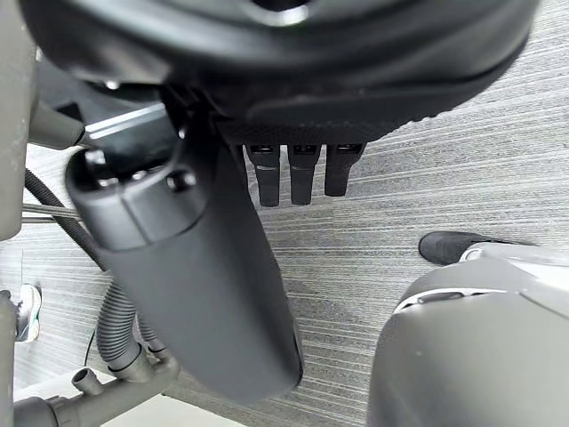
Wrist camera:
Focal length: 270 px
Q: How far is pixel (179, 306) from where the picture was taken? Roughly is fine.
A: 6 centimeters
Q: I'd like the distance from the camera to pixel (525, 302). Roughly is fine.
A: 11 centimeters
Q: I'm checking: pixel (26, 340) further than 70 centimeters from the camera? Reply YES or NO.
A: YES
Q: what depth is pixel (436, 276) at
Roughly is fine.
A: 17 centimeters
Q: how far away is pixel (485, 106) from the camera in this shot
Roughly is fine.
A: 53 centimeters
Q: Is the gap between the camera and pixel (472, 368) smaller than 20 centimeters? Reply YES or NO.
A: YES
